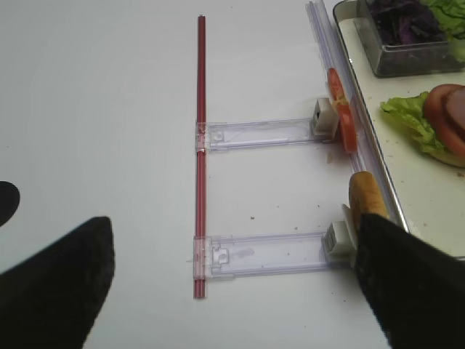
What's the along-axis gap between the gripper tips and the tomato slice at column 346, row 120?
22.3 cm.
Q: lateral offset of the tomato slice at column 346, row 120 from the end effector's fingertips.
10.8 cm to the right.
